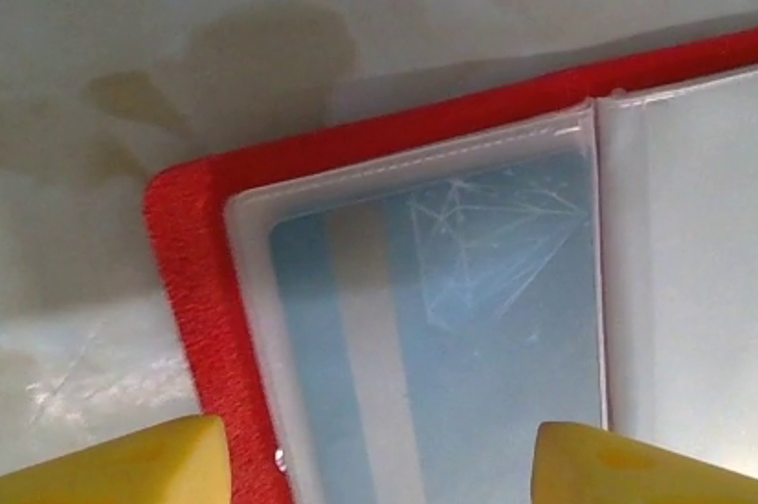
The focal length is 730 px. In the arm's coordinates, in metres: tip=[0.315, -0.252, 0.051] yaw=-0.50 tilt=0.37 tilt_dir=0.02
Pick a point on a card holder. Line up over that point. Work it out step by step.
Card holder: at (195, 299)
Going straight down, the gripper lands at: (333, 368)
Gap right in the image ~ -0.020 m
Gap up in the image ~ 0.012 m
Image right, in the arm's axes = (cos(yaw), sin(yaw)) = (cos(-0.50), sin(-0.50)) = (0.878, -0.479)
Image up, in the arm's axes = (-sin(yaw), cos(yaw)) = (0.479, 0.878)
Move = gap right * image right + gap up * image up = -0.020 * (0.878, -0.479) + 0.012 * (0.479, 0.878) = (-0.012, 0.020) m
Target = tip + move = (0.315, -0.252) + (-0.012, 0.020) = (0.303, -0.232) m
Distance to move = sqrt((-0.012)**2 + 0.020**2) = 0.023 m
Lined up already (within 0.02 m)? 0.023 >= 0.02, so no
